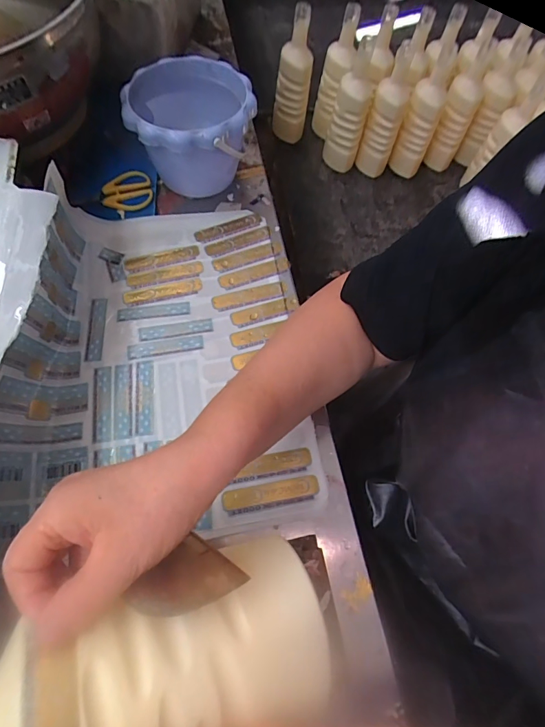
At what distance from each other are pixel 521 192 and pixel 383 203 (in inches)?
30.16

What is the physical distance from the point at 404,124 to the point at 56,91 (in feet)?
2.454

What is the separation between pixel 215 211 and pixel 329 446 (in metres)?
0.346

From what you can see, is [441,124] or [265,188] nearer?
[265,188]

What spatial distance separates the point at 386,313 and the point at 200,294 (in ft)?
0.778

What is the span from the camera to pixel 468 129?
928mm

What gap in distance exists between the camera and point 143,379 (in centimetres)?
43.7

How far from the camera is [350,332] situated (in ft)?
1.099

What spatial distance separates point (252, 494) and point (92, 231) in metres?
0.374

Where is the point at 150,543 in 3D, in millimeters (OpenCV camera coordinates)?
(-65, 96, 217)

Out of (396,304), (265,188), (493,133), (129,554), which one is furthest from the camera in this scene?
(493,133)

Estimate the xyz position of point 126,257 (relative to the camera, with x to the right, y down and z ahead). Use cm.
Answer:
(-18.4, -13.4, 51.0)

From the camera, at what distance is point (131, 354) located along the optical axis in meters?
0.450

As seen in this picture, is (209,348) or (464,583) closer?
(464,583)

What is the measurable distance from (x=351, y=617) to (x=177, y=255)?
43.8 centimetres

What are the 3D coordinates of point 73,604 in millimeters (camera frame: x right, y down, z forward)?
(-101, 122, 205)

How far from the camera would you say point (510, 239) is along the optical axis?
0.237m

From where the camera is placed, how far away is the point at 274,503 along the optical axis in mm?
393

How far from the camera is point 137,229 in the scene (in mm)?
528

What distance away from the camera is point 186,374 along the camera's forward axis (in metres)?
0.442

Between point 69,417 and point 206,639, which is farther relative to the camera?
point 69,417

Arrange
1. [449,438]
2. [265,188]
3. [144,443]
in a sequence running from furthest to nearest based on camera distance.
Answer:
1. [265,188]
2. [144,443]
3. [449,438]

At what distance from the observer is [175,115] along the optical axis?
0.561 metres
